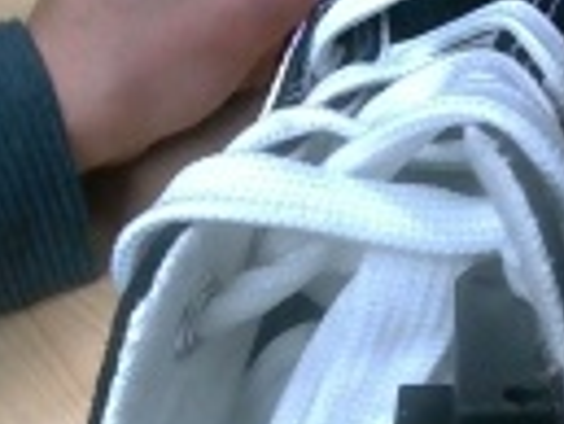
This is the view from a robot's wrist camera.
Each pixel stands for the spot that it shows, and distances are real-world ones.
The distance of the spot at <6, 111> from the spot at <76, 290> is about 6.8 centimetres.
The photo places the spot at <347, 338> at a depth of 12.2 centimetres.
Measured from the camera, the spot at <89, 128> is 29.5 centimetres away.
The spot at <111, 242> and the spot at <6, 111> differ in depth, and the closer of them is the spot at <6, 111>.
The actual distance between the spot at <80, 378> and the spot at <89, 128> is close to 7.7 centimetres.
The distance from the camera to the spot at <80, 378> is 30.7 centimetres.
